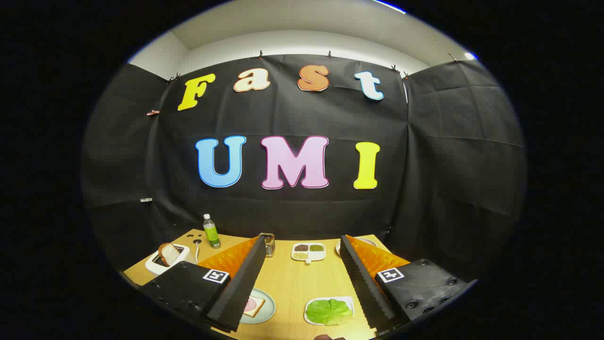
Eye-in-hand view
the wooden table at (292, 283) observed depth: 17.0 inches
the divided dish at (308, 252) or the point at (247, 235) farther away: the point at (247, 235)
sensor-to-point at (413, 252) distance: 32.3 inches
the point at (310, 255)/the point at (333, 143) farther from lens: the point at (333, 143)
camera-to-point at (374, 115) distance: 34.9 inches
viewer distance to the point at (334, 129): 33.8 inches
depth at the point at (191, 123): 29.8 inches
